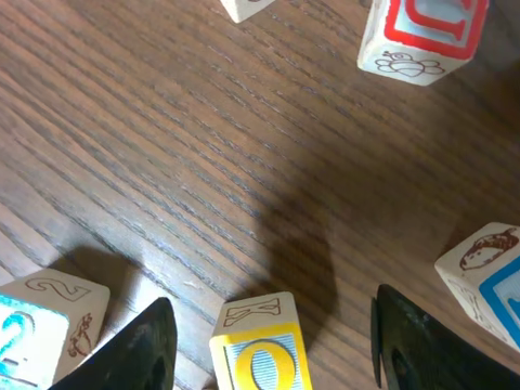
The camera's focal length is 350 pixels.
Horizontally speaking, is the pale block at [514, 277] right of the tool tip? yes
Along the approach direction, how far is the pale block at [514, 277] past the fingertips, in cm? around 1.8 cm
